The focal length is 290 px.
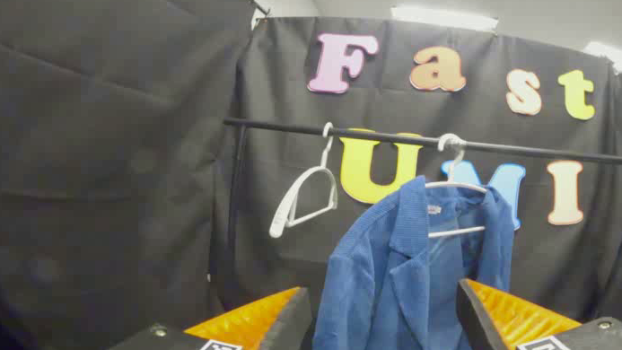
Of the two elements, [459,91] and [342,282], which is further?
[459,91]

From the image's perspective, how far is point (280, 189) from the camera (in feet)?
3.68

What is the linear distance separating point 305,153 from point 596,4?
324.3 cm

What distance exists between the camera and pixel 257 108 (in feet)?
3.84

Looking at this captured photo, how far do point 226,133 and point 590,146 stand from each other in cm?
159.1

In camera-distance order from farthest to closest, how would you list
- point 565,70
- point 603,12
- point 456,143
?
1. point 603,12
2. point 565,70
3. point 456,143

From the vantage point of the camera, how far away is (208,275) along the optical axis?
110.8 cm

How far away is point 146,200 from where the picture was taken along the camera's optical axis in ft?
2.88

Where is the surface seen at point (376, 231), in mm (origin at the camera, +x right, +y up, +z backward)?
(92, -94, -403)

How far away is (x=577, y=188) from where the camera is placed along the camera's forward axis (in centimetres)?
80.2

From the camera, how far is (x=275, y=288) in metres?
1.08

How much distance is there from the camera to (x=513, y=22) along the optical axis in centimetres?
225.6

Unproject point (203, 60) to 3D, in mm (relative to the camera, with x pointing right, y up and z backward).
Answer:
(-480, 512, -1057)

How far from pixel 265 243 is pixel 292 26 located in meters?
1.15

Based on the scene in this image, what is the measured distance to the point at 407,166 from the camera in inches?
41.55

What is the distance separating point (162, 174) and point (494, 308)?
3.438ft

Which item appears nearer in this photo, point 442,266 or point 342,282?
point 342,282

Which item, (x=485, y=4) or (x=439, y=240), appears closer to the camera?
(x=439, y=240)

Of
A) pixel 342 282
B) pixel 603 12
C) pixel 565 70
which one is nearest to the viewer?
pixel 342 282

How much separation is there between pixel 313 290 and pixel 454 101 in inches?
40.80

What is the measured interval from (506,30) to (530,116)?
2698 mm

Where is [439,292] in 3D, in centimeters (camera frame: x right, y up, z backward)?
(22.9, -26.7, -47.3)

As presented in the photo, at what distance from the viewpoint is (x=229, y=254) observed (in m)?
0.70
